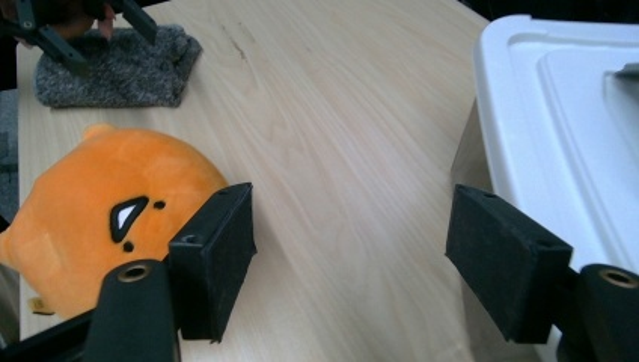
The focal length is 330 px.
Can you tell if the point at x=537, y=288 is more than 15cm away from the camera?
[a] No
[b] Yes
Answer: a
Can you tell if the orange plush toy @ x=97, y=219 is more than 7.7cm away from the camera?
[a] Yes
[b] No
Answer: a
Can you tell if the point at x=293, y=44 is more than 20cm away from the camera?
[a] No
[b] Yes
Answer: b
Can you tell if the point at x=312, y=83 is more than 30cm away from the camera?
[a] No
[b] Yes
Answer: b
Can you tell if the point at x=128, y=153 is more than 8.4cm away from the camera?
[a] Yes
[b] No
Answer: a
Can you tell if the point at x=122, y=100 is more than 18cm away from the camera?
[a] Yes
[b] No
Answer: a
